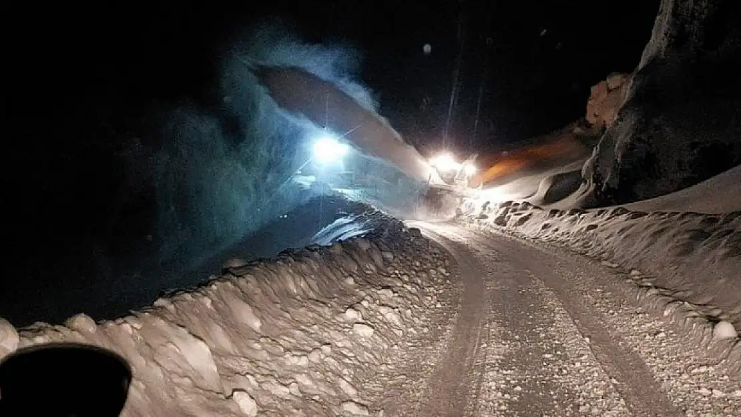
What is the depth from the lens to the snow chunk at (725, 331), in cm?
605.9
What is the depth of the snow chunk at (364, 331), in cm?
617.2
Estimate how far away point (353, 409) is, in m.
4.586
